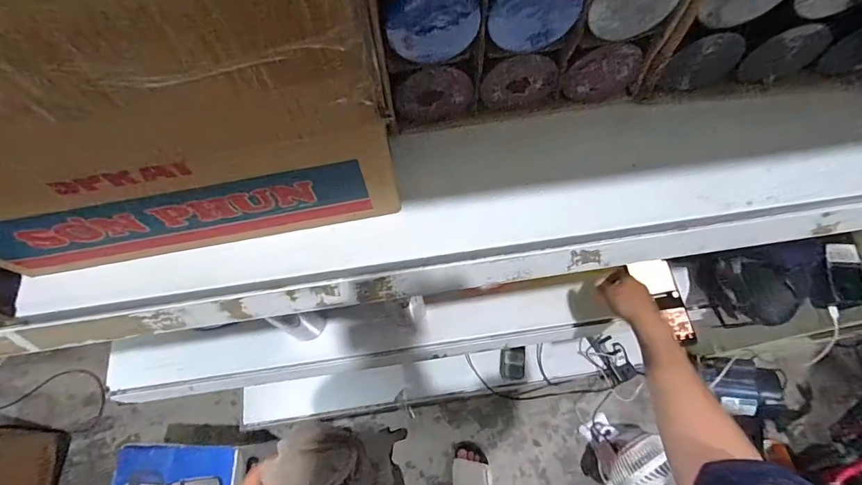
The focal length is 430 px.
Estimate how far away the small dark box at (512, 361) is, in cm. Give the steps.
Opposite edges: (512, 347), (512, 380)
True size ≈ 9.0 cm
Apparent size = 380 - 347 = 33 px
Distance = focal length × true size / apparent size = 430 × 9.0 / 33 = 117.3 cm
